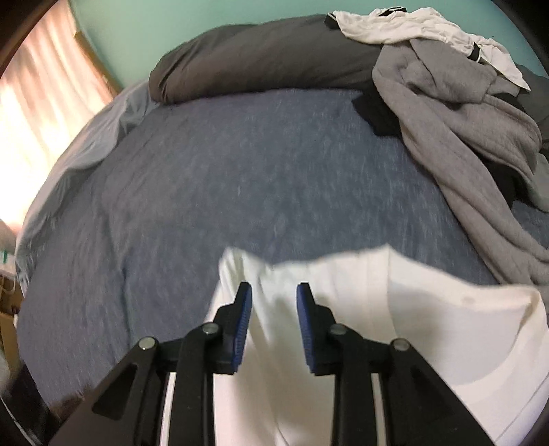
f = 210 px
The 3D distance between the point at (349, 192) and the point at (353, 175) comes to 0.026 m.
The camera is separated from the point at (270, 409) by 0.112 m.
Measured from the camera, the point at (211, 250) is 0.211 m away.
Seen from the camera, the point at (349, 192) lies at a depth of 0.206 m.
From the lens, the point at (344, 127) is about 0.266 m away.
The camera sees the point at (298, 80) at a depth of 0.349 m.
